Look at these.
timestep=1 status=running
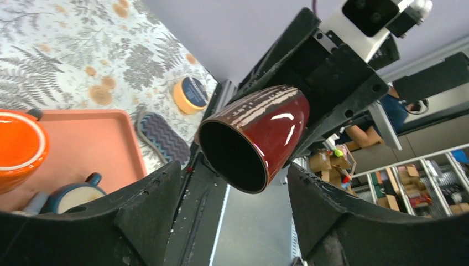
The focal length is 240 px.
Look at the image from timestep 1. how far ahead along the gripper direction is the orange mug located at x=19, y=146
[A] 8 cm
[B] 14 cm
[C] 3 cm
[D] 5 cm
A
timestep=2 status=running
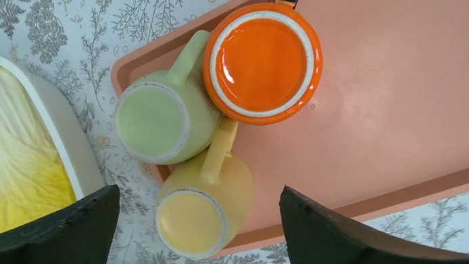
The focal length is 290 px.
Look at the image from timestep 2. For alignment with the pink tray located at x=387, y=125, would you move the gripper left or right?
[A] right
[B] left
A
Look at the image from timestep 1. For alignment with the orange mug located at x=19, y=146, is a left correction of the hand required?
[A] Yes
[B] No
A
